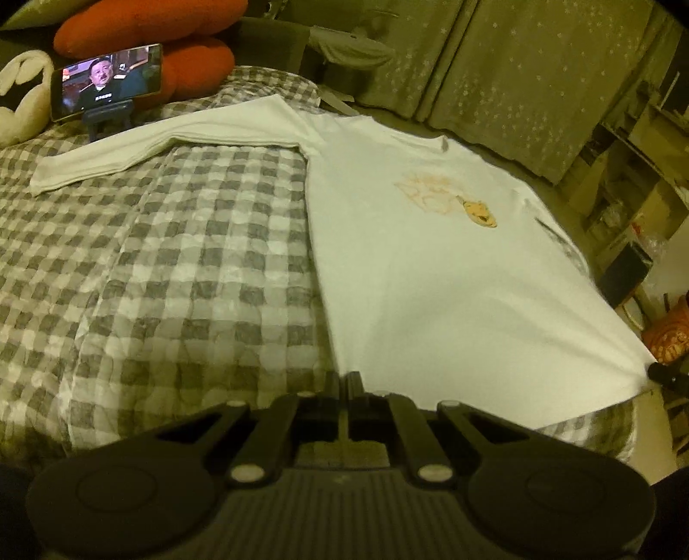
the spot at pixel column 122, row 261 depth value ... 20.5 centimeters
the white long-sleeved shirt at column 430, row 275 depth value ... 26.2 centimeters
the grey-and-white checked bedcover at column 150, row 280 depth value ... 20.1 centimeters
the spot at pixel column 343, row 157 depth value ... 36.1 centimeters
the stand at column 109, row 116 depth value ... 27.6 centimeters
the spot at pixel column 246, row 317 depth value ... 20.7 centimeters
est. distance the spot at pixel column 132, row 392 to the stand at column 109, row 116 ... 35.6 centimeters
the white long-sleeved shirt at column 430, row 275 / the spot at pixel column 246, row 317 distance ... 15.2 centimeters
